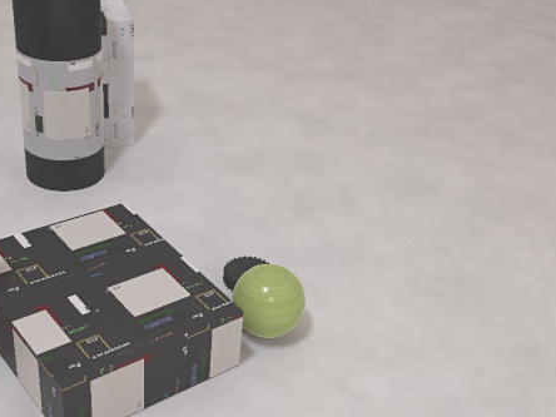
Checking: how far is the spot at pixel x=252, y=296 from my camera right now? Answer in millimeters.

730 millimetres.

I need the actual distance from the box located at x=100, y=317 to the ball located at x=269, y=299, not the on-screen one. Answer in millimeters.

144 millimetres.

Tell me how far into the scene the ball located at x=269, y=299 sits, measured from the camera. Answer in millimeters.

726 millimetres.

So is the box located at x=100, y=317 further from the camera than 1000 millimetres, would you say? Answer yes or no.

No.

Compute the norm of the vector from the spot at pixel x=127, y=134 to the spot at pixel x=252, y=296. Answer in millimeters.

389 millimetres.

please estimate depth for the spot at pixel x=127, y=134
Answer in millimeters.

1040 millimetres.

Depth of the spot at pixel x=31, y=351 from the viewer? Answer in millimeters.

642 millimetres.

